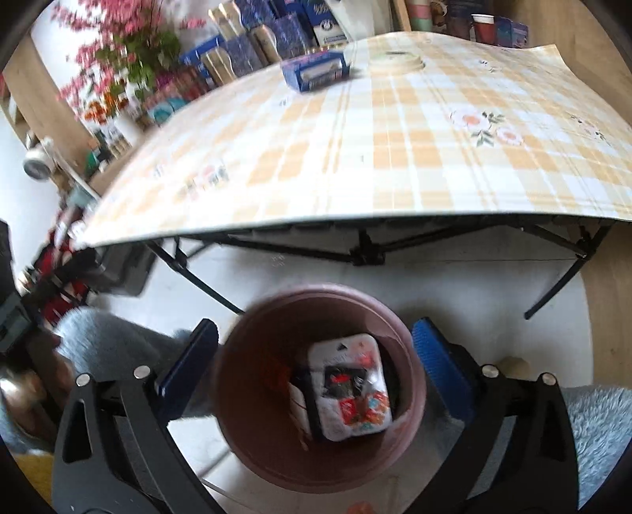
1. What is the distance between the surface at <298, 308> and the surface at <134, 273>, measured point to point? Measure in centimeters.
approx 101.4cm
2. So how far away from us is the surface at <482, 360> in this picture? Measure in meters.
Its depth is about 0.443m.
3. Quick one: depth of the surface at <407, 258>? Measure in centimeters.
That's 65.3cm.
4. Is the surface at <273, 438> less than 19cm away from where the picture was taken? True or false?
false
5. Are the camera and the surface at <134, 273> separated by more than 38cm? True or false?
true
